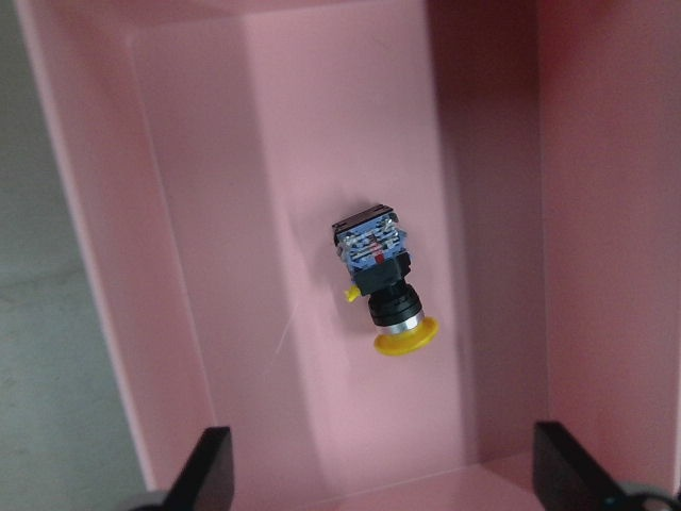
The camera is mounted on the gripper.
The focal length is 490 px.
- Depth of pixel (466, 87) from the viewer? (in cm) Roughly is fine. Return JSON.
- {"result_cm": 27}
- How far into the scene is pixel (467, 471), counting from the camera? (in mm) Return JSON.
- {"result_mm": 334}
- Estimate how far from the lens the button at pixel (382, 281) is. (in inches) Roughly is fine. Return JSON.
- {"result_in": 10}
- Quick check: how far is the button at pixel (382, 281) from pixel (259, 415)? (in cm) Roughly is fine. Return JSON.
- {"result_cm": 12}
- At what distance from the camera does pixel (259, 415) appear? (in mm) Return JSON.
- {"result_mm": 300}
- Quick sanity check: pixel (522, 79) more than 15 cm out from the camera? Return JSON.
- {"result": true}
